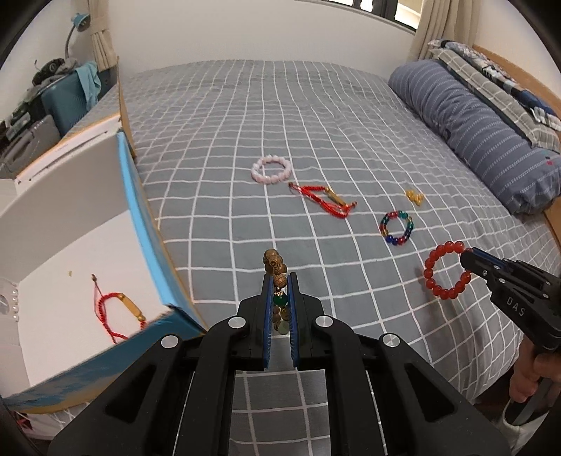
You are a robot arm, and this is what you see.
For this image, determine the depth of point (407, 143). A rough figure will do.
20in.

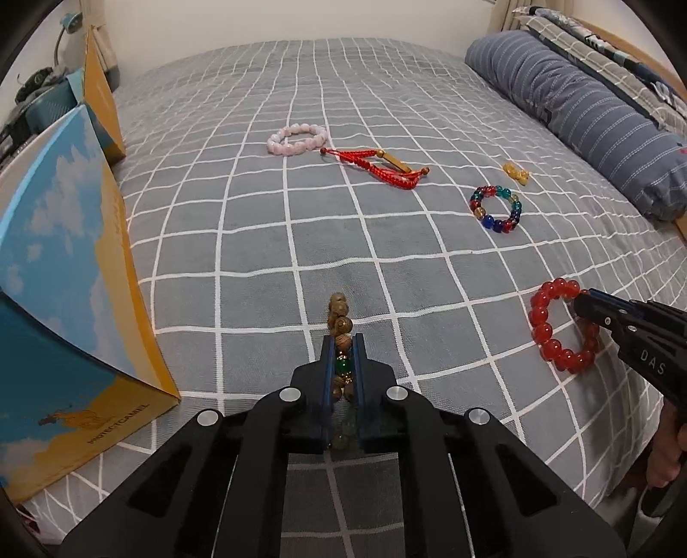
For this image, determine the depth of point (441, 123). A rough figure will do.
13in.

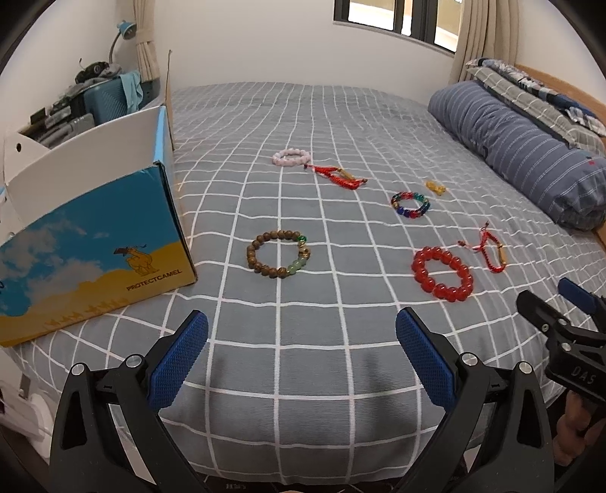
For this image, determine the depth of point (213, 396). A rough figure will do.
5in.

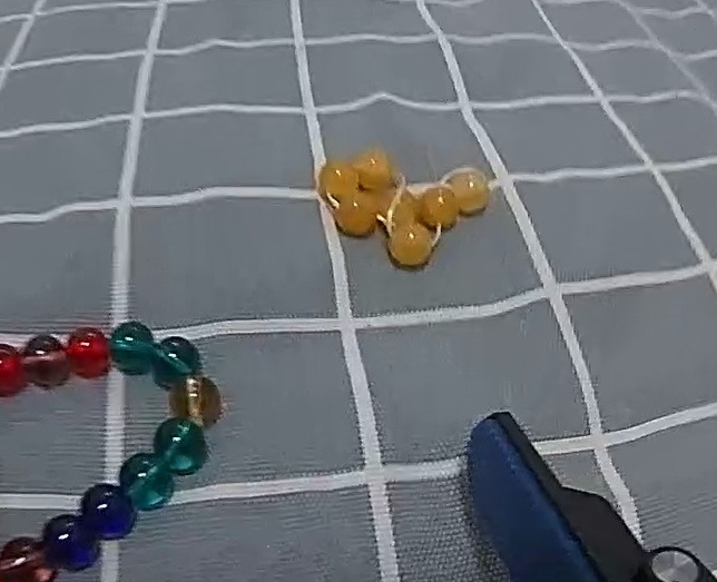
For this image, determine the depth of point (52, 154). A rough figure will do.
7in.

